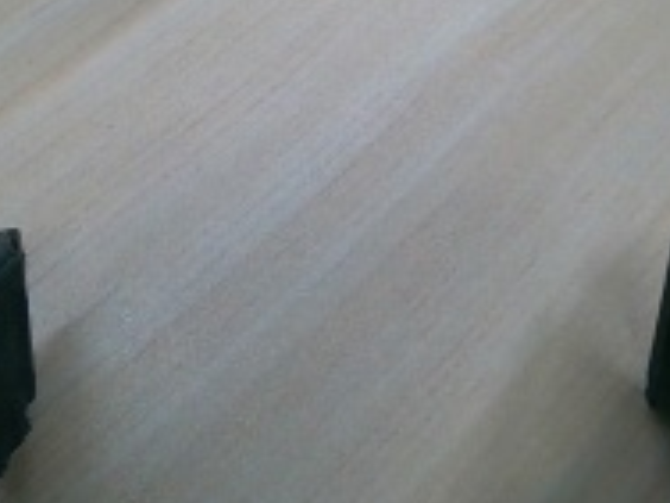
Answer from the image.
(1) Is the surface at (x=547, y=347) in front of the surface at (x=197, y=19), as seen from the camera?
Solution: Yes
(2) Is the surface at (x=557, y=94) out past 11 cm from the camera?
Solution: Yes
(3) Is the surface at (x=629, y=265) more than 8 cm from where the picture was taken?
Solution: Yes
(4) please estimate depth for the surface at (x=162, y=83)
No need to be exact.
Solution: 16 cm
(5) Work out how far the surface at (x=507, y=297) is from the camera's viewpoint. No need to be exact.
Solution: 14 cm
